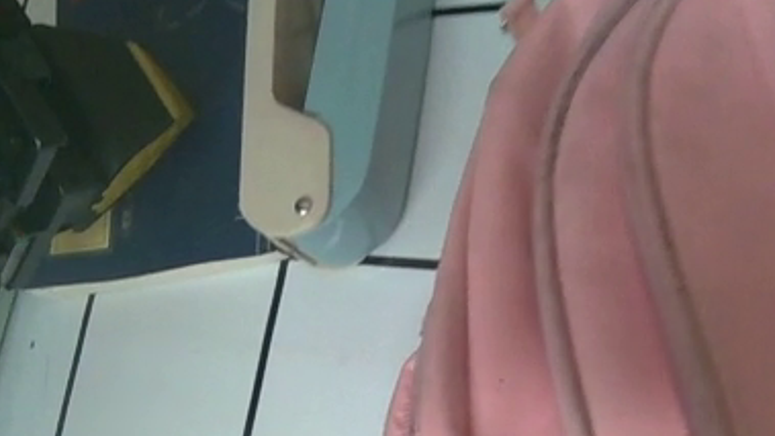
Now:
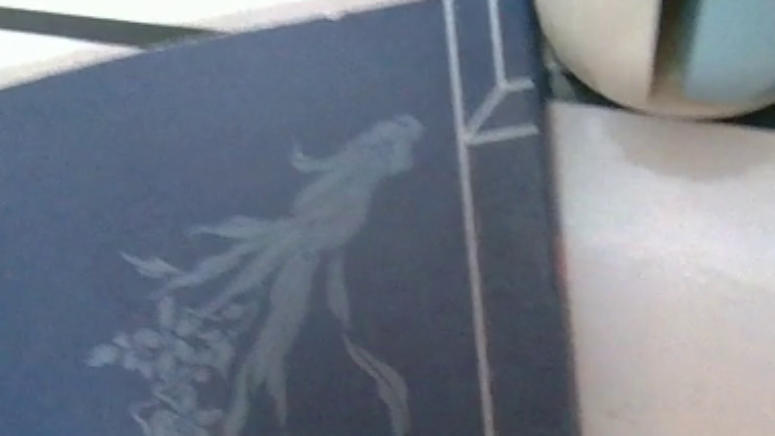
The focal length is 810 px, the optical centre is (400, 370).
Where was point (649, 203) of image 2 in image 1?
[349, 292]
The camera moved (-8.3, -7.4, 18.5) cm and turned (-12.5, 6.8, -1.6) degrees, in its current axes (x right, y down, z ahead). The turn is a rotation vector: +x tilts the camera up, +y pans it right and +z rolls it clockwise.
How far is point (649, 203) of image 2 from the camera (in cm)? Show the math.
Match in image 1: (349, 292)
Lens distortion: small
Without the rotation = (349, 292) rotated by (12.5, -6.8, 1.6) degrees = (251, 101)
Shift in x = 251 - 649 = -398 px
Pixels from centre = 251 - 400 = -149 px
Depth = (focal length * move right - pixels from centre * move ahead) / shift = (810 * (-8.3) - (-149) * 18.5) / (-398) = (-6723 - (-2756.5)) / (-398) = -3966.5 / (-398) = 10.0 cm
